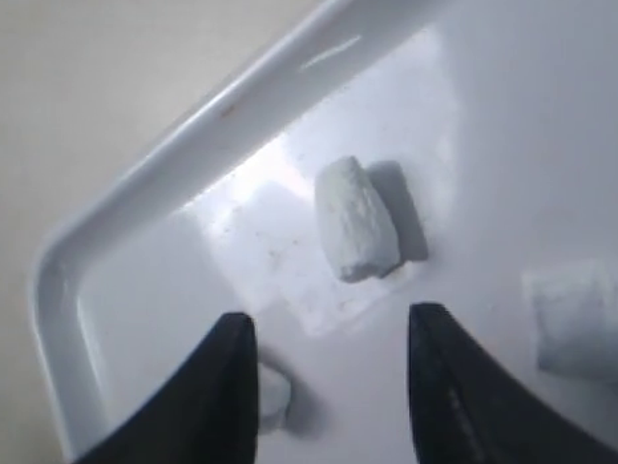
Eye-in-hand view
- So how far away from us is the spot at [580, 338] in this picture, in metres? A rough figure will do. Digits only.
= 0.13
- How far away from the viewer does the spot at [467, 138] sit, in metres? A rough figure will do. Digits only.
= 0.15
- What is the distance between the spot at [493, 309] and the spot at [207, 249], measured point to point, in metres? A rough figure will do. Digits only.
= 0.09
- Now find how far the spot at [580, 338] is from the spot at [68, 233]. Report lengths in metres. A rough figure will do. Digits only.
= 0.18
- How much distance separates the camera from the spot at [489, 140], in metres? A rough figure will do. Digits only.
= 0.14
